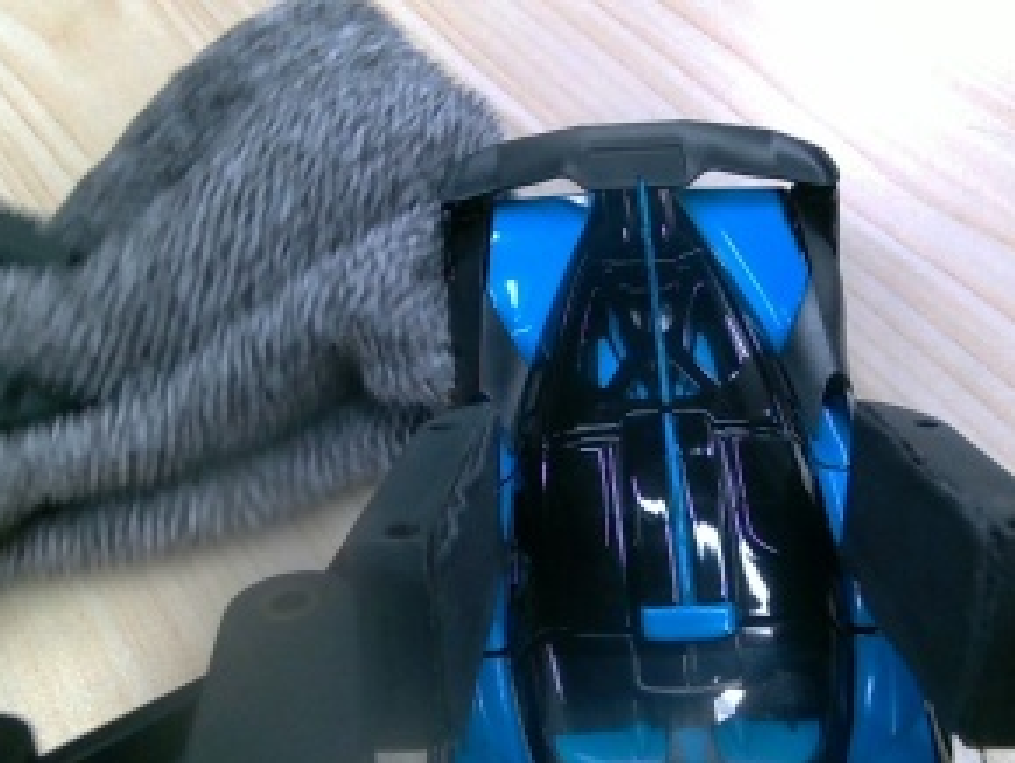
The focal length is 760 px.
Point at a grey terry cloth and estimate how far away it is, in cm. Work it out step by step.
Pixel: (239, 330)
Opposite edges: (73, 194), (272, 519)
Apparent size = sqrt((272 - 73)^2 + (519 - 194)^2) = 381 px
Physical size: about 6.8 cm
Depth = focal length * physical size / apparent size = 760 * 6.8 / 381 = 13.6 cm
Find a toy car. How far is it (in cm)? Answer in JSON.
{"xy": [698, 708], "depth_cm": 8.1}
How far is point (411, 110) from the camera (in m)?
0.128
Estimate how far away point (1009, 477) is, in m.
0.074
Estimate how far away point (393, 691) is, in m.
0.069
